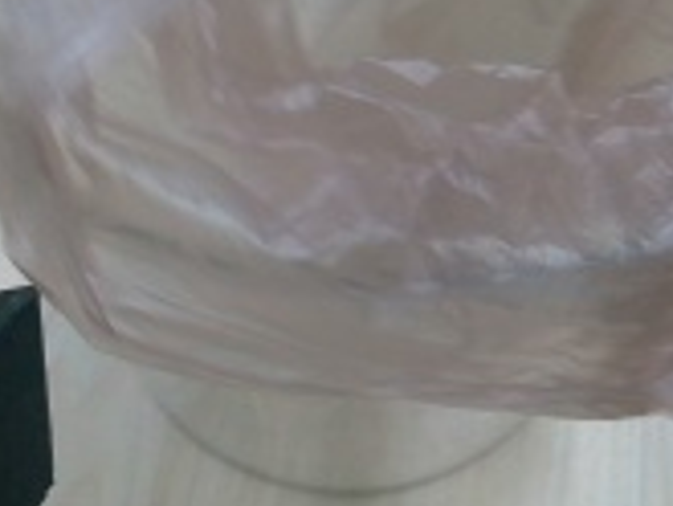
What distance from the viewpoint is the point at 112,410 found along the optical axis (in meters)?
0.259

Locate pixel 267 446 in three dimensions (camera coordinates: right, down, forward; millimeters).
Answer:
(-20, 56, 255)

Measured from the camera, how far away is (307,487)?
9.83 inches

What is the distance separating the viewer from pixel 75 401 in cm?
26.0

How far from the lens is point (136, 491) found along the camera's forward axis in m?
0.248

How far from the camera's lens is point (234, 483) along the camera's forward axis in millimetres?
250

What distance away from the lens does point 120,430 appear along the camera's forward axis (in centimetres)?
25.6

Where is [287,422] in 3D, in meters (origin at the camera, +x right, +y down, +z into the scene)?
(-0.014, 0.050, 0.258)

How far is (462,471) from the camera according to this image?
253 mm

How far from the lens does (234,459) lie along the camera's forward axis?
0.830 feet

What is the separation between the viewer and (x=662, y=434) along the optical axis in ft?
0.850
